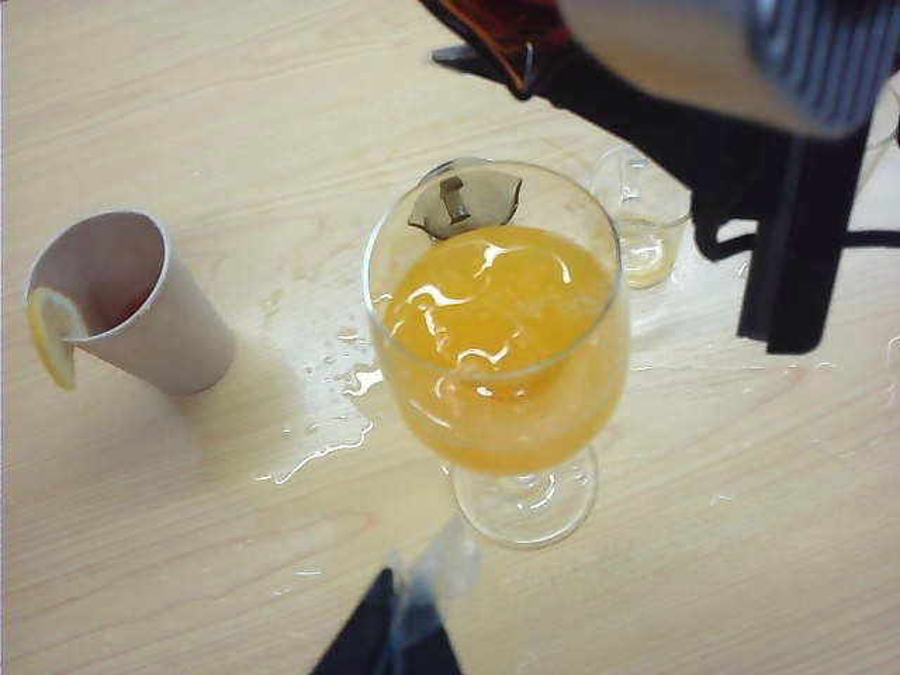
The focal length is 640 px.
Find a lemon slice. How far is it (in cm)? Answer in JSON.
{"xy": [54, 317], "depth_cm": 29.1}
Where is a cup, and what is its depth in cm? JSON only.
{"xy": [155, 326], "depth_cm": 31.2}
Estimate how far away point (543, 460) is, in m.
0.18
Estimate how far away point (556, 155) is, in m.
0.43
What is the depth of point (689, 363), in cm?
35.0
